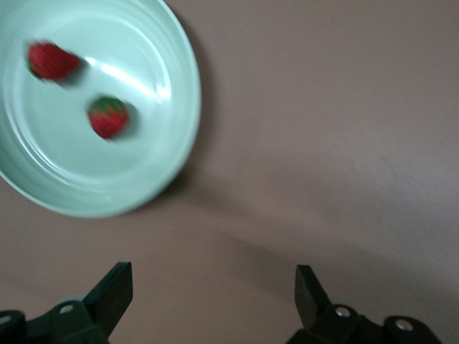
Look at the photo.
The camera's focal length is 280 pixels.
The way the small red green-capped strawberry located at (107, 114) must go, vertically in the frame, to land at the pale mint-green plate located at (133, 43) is up.
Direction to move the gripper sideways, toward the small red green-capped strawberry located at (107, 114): left.
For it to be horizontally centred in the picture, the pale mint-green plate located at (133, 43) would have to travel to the right.
